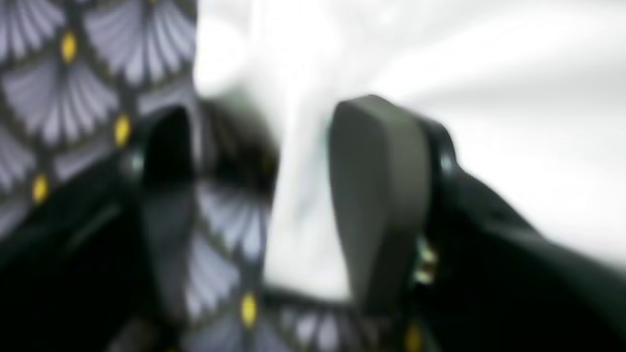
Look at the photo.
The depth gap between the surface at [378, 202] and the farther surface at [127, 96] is 4 cm.
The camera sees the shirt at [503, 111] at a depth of 12 cm.
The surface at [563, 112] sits 12 cm from the camera.
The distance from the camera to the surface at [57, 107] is 12 cm.
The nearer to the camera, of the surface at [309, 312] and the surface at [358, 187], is the surface at [358, 187].
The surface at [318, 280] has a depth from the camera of 12 cm.
